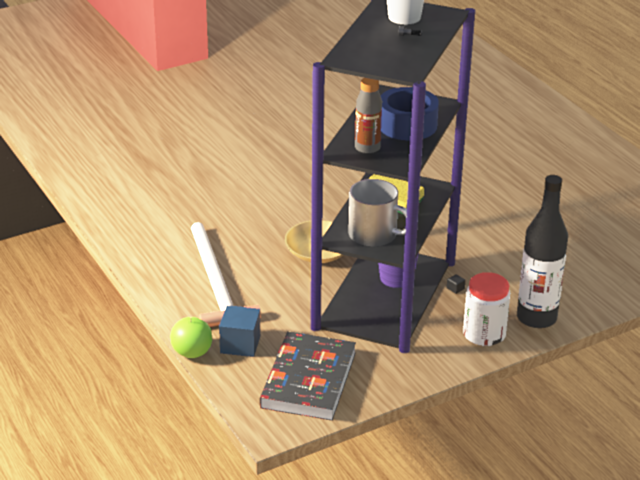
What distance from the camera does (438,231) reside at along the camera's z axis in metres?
2.894

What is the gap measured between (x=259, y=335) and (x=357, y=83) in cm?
98.5

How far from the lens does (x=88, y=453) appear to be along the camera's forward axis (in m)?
3.454

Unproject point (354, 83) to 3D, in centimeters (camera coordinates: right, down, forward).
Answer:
(8.2, -37.0, 339.6)

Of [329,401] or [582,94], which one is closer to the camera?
[329,401]

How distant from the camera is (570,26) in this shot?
5359 mm

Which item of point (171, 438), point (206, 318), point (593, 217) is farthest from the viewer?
point (171, 438)

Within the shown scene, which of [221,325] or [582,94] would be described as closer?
[221,325]

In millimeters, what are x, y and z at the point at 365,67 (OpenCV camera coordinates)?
(73, -278, 2316)

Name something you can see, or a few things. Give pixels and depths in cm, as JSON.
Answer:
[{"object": "cube", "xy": [240, 331], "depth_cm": 253.4}, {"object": "hammer", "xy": [213, 276], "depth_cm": 272.0}]

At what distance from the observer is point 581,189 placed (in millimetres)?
3028

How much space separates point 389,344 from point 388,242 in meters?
0.193

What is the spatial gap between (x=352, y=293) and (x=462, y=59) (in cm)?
49.1

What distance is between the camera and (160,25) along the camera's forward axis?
337.3 centimetres

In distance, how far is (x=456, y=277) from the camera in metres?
2.724

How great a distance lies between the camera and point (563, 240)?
2.541m

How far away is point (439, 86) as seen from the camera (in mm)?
3389

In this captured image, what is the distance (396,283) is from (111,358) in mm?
1259
